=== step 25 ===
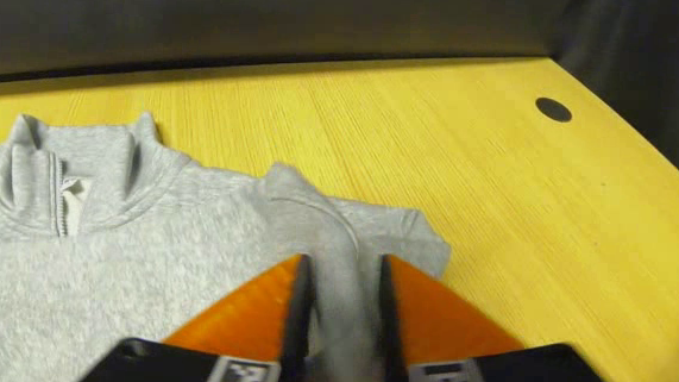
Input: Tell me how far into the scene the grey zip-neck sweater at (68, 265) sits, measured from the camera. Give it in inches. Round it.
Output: 7 inches or so.
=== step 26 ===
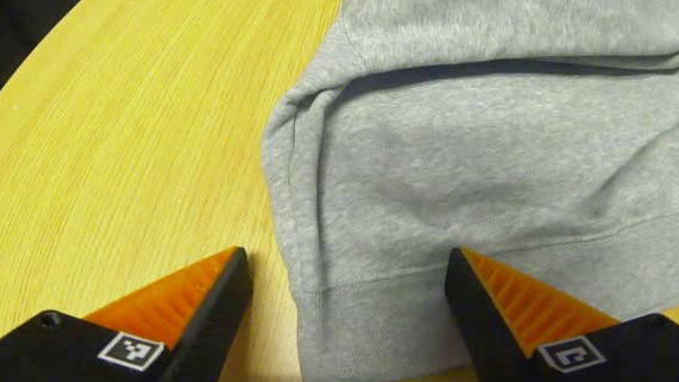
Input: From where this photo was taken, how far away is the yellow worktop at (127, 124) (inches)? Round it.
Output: It's about 8 inches away.
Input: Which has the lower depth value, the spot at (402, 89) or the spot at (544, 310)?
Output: I'd say the spot at (544, 310).
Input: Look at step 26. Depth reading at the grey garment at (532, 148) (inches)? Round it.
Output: It's roughly 7 inches from the lens.
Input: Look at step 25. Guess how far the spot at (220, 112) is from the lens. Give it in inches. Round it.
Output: It's 12 inches away.
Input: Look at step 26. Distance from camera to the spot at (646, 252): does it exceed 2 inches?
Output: Yes.
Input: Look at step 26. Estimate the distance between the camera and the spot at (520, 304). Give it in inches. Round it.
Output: The depth is 4 inches.
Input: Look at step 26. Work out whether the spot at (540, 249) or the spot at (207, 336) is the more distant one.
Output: The spot at (540, 249) is further.
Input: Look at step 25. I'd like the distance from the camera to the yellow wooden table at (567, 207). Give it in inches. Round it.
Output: 12 inches.
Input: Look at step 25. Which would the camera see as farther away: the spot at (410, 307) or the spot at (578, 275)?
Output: It's the spot at (578, 275).
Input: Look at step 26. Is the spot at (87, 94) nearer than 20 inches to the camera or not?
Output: Yes.
